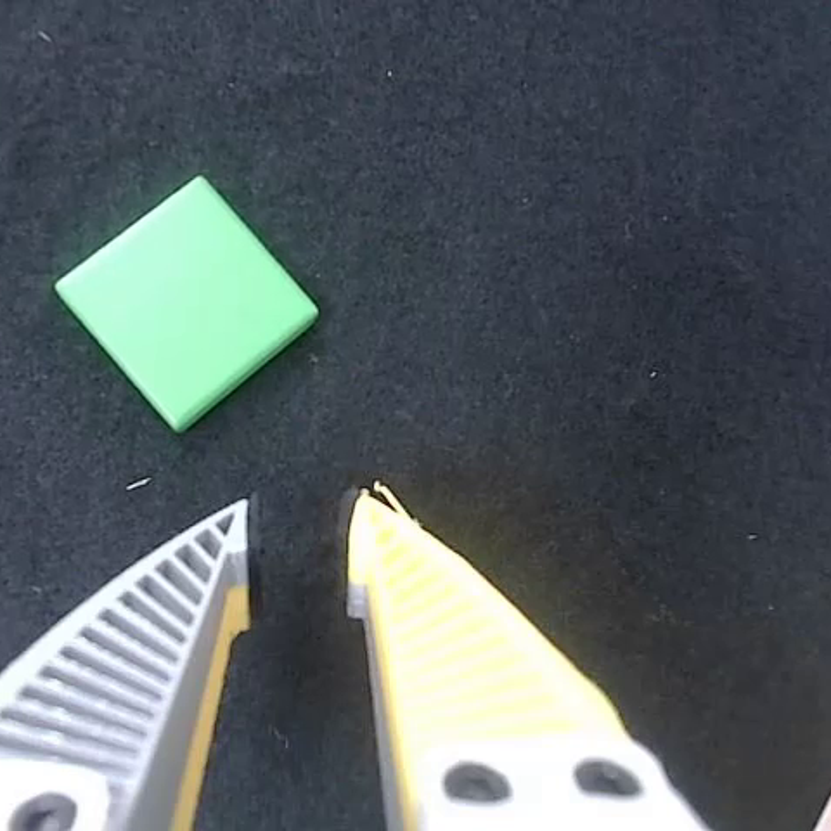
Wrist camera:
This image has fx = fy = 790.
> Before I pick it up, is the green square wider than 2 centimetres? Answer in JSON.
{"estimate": true}
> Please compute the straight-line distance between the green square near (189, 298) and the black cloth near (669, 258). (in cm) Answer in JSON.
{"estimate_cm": 9.6}
